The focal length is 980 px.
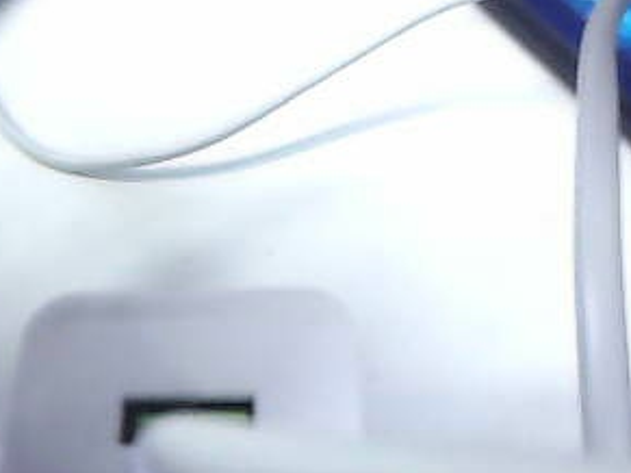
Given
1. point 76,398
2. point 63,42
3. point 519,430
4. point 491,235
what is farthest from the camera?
point 63,42

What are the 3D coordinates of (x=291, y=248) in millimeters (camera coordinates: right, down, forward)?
(-5, 3, 220)

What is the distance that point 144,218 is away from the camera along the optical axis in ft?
0.735

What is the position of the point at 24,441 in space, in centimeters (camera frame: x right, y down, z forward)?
(-2.5, 1.8, 8.7)

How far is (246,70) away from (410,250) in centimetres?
6.6

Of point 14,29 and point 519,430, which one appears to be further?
point 14,29

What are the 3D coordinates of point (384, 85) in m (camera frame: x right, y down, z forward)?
(0.018, -0.038, 0.248)

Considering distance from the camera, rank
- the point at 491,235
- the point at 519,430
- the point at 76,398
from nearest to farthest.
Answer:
the point at 76,398 < the point at 519,430 < the point at 491,235

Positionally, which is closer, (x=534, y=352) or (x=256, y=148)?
(x=534, y=352)

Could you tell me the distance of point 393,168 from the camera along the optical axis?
233 millimetres

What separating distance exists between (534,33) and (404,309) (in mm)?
87

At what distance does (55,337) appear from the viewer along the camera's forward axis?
0.093m

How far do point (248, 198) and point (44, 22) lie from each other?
0.079 m

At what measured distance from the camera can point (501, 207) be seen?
0.228 meters

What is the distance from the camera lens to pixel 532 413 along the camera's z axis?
0.201 m

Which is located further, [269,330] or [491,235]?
[491,235]

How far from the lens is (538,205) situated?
0.751ft

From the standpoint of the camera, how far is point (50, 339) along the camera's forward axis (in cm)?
9.2

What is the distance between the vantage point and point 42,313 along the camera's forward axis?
0.094m

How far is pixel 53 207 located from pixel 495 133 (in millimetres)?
107

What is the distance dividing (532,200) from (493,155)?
1.5 cm

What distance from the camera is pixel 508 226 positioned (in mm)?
225

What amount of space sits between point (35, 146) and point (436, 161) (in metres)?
0.096
